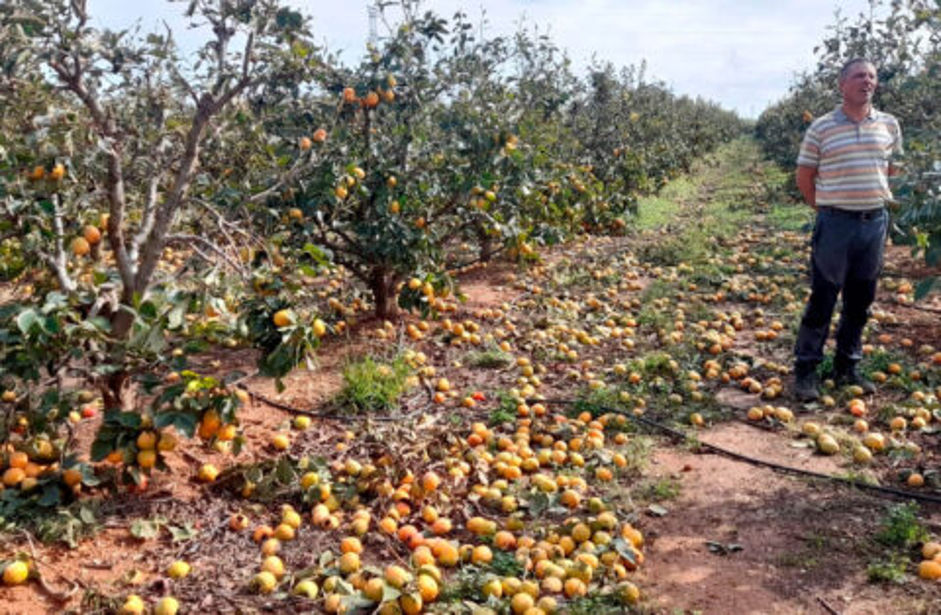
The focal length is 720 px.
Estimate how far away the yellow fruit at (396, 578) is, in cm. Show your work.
Edges: (383, 577), (412, 577)
Real size ~ 10.9 cm
Size in pixels = 412 - 383 = 29 px
Distance = focal length * real size / size in pixels = 720 * 10.9 / 29 = 270.6 cm
